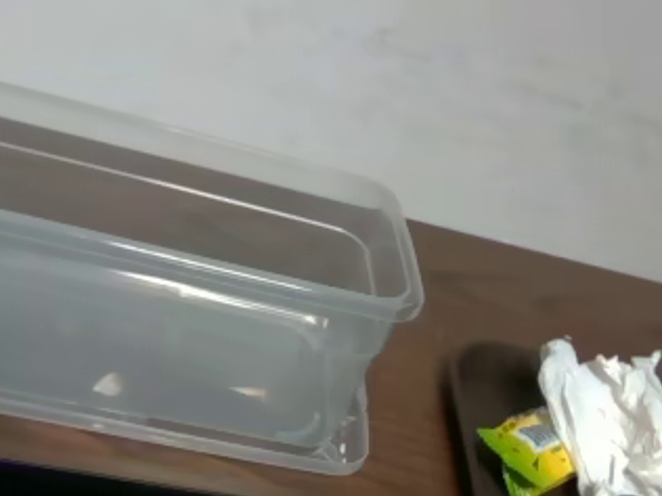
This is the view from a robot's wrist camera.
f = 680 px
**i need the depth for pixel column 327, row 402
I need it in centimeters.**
31.8 centimeters

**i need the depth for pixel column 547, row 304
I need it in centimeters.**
56.6 centimeters

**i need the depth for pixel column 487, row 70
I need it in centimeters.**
58.3 centimeters

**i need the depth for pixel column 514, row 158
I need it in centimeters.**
61.9 centimeters

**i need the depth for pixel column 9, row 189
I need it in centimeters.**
37.9 centimeters

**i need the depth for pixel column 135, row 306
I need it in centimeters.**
27.6 centimeters

